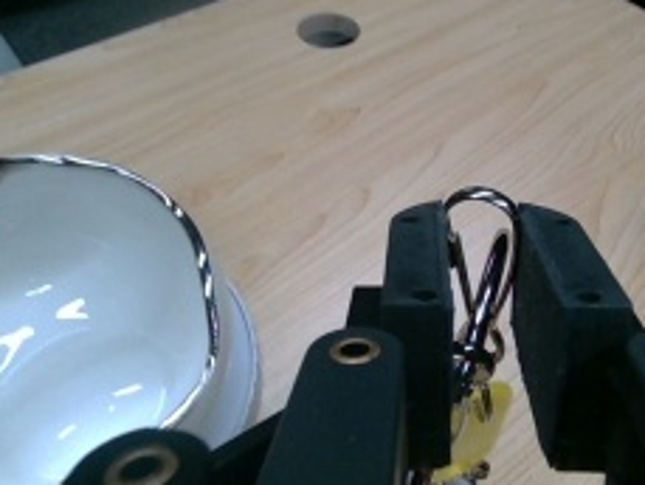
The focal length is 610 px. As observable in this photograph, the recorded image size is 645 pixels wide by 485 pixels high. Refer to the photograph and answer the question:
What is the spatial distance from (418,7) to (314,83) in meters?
0.13

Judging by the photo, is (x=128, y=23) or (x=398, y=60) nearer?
(x=398, y=60)

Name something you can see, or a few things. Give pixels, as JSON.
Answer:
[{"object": "silver carabiner", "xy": [480, 218]}]

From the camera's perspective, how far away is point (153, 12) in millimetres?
1603

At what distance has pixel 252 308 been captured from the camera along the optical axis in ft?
1.06

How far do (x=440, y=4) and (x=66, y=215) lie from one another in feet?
1.20

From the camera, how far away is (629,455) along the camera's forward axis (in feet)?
0.22

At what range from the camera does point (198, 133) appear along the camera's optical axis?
1.327 feet

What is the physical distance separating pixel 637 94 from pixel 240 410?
36.2cm

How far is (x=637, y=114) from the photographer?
41.3cm

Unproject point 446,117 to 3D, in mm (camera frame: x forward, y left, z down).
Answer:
(413, -86, -87)

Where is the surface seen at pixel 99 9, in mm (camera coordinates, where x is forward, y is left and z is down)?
(1603, 548, -584)

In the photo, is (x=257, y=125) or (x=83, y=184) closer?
(x=83, y=184)

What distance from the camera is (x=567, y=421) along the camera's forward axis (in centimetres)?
7.7

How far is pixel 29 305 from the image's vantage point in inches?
10.30

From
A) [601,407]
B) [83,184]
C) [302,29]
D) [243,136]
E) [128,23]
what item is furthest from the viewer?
[128,23]

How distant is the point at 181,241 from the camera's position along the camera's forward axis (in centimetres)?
24.2

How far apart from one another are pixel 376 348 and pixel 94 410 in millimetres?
202
